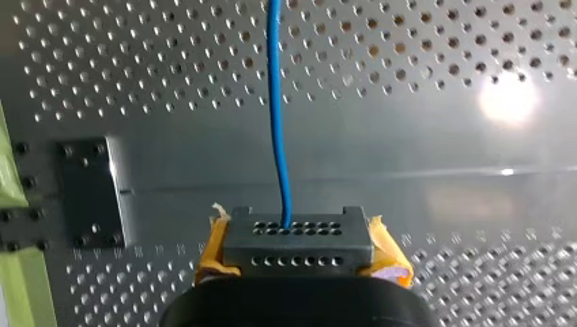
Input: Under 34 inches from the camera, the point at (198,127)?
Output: yes
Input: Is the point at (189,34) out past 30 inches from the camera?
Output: no
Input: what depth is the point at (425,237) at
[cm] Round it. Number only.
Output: 35
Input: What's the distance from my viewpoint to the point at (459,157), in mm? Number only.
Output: 332
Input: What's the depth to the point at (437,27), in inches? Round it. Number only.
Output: 12
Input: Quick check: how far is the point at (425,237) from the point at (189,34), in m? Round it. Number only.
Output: 0.26
